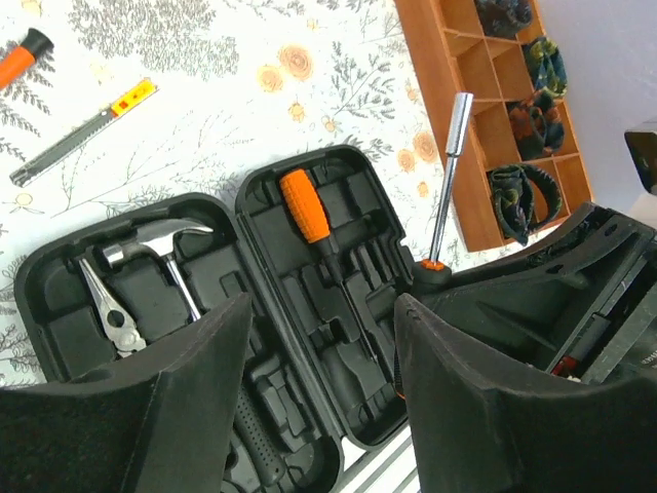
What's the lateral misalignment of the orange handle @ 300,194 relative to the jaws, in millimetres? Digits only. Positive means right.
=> -22
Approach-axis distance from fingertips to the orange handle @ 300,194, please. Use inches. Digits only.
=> 6.8
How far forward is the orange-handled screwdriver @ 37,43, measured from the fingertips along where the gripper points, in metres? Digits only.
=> 0.196
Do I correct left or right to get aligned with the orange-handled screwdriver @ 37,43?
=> left
